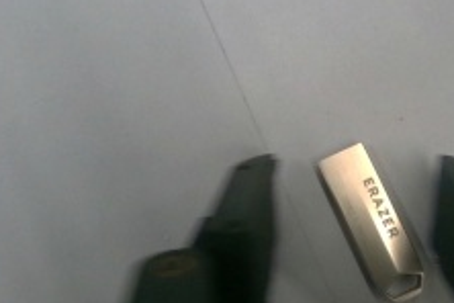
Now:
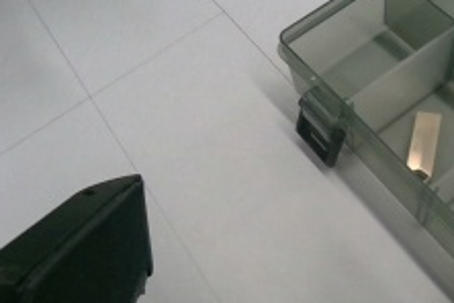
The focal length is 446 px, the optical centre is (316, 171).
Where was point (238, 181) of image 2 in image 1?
[397, 77]
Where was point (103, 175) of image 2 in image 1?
out of view
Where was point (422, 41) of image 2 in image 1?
out of view
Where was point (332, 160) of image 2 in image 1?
out of view
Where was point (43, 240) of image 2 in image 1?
on the gripper
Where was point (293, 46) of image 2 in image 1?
out of view
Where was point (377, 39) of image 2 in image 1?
out of view
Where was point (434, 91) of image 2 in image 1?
out of view
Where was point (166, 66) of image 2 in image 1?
out of view
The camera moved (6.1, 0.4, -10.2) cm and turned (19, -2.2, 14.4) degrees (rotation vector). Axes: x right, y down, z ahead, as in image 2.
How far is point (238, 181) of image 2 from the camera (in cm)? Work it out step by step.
Match in image 1: (397, 77)
Lens distortion: small
Corrected for the turn = (397, 77) rotated by (-19, 2.2, -14.4) degrees = (406, 206)
Shift in x = 406 - 238 = 168 px
Pixels from centre = 406 - 316 = 90 px
Depth = (focal length * move right - pixels from centre * move ahead) / shift = (446 * 6.1 - 90 * (-10.2)) / 168 = (2720.6 - (-918)) / 168 = 3638.6 / 168 = 21.7 cm
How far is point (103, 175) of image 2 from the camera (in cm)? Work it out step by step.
Match in image 1: out of view, so can't triangulate
Depth by eye: about 22.8 cm
